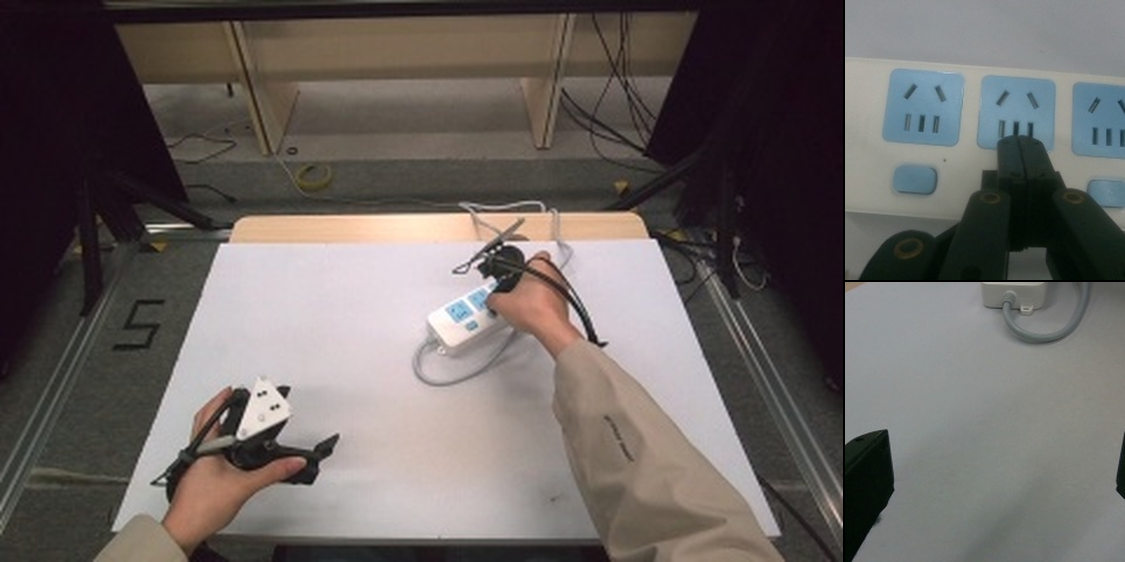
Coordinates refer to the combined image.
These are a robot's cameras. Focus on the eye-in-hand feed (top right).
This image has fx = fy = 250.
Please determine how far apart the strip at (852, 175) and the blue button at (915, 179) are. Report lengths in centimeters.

3 cm.

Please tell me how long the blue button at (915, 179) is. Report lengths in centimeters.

2 cm.

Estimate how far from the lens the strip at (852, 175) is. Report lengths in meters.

0.10 m.

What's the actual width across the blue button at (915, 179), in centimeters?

1 cm.

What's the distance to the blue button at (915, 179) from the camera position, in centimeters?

10 cm.

